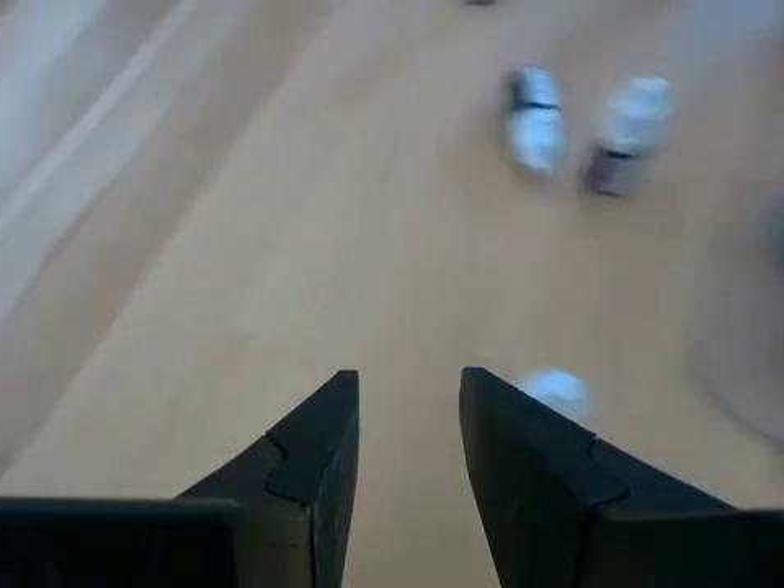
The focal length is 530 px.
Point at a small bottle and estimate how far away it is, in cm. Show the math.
Pixel: (629, 138)
Edge pixels: (601, 193), (659, 78)
Size in the image = √((659 - 601)² + (193 - 78)²) = 129 px
Actual size ≈ 4.5 cm
Depth = focal length × actual size / size in the image = 530 × 4.5 / 129 = 18.5 cm
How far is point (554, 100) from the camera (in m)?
0.24
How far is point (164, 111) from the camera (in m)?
0.27
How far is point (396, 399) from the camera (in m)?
0.19
